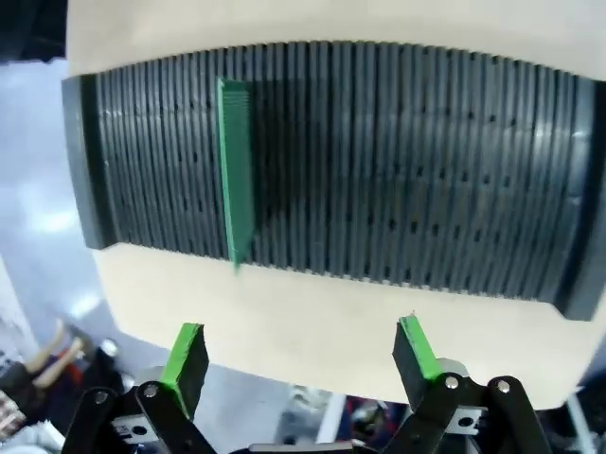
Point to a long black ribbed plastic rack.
407,161
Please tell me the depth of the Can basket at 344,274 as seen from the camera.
not visible
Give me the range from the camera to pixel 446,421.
approx. 7.7 cm
